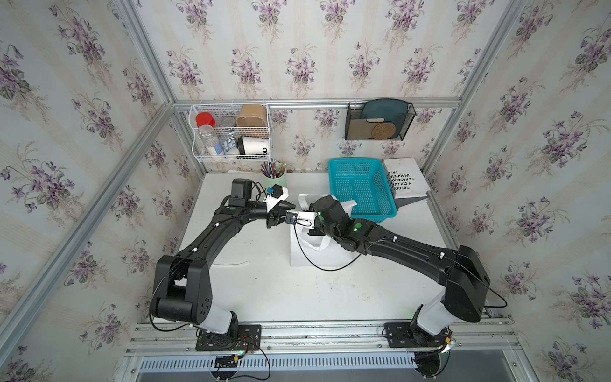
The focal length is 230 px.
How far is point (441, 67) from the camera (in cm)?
88.8
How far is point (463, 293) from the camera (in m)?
0.415
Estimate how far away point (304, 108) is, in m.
1.019
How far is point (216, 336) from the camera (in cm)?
61.6
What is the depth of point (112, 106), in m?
0.688
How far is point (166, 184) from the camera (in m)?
0.957
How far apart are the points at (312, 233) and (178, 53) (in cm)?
80.0
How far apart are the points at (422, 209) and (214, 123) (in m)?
0.991
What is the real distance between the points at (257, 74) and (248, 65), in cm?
4.9
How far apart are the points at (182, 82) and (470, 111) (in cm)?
116.5
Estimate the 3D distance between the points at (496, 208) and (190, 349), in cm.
114.2
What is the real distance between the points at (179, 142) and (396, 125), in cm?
96.1
